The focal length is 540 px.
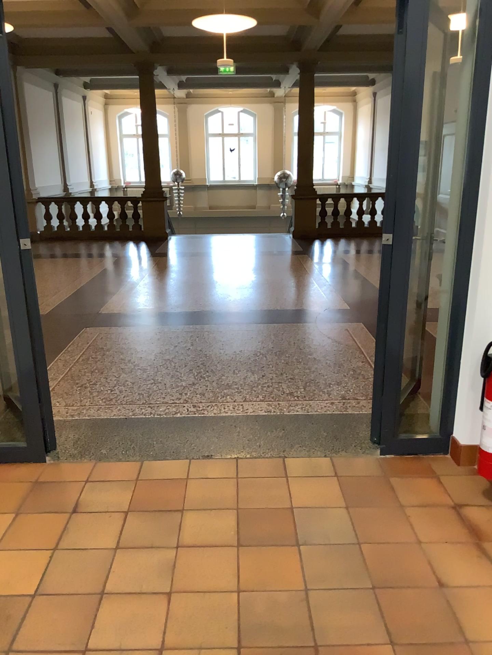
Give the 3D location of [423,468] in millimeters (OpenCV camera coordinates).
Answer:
(926, 772, 2832)

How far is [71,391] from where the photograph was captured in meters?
3.85

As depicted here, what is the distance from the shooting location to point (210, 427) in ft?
10.8

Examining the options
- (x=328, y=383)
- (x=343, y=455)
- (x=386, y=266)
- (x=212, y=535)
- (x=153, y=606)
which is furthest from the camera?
(x=328, y=383)

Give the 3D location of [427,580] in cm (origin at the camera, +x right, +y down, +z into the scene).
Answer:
(70, 99, 207)

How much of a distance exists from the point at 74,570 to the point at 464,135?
264 centimetres

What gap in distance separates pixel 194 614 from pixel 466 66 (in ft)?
8.59

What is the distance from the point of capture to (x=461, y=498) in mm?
2566

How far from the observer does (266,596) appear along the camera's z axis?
2.00 meters

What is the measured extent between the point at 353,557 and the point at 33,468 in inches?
66.6

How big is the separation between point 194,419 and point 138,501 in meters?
0.89

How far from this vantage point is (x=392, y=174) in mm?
2621

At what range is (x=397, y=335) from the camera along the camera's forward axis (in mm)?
2752

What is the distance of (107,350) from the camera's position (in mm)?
4648

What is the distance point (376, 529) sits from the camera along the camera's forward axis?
2.36 meters

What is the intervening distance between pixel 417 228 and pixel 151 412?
77.8 inches

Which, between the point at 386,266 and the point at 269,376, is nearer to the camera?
the point at 386,266

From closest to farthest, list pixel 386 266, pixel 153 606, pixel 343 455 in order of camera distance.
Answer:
pixel 153 606 → pixel 386 266 → pixel 343 455

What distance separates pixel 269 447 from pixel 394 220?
140cm

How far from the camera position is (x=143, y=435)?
126 inches

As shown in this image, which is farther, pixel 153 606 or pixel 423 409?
pixel 423 409

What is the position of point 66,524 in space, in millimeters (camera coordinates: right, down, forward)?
(-786, 901, 2396)
